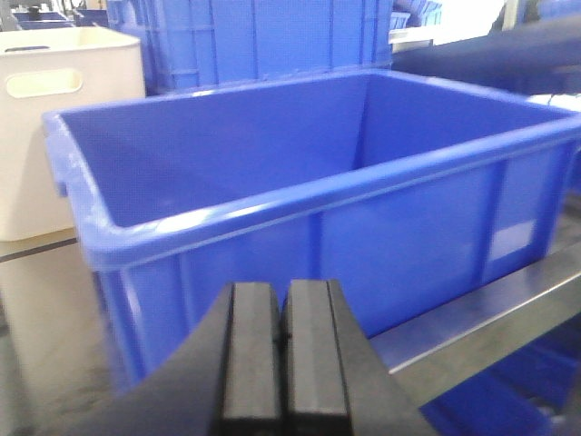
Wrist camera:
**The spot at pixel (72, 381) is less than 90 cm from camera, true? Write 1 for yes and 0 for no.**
1

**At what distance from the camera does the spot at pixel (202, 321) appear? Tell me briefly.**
Around 9.9 cm.

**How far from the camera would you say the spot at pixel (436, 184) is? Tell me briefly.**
I'd estimate 35.6 cm.

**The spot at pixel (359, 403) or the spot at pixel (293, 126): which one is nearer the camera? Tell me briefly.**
The spot at pixel (359, 403), it seems.

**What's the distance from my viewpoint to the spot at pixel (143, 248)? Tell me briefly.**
24.3 cm.

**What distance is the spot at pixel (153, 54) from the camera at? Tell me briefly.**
61.6 cm.

